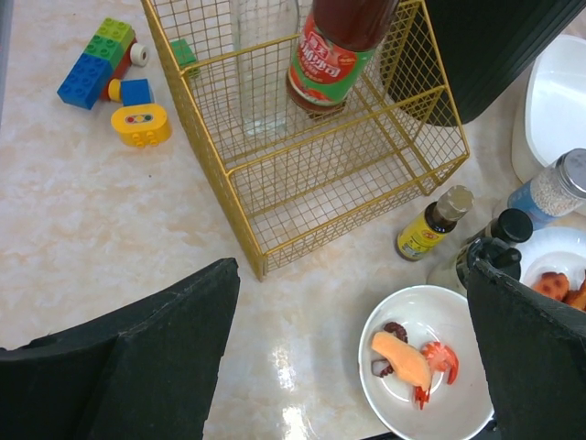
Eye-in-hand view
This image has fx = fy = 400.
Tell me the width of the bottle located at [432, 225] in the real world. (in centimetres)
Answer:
Around 3.3cm.
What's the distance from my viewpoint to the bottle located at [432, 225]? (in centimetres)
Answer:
Around 41.5cm.
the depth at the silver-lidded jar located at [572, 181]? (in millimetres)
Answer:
Around 419mm.
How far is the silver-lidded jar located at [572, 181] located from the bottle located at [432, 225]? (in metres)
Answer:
Around 0.158m.
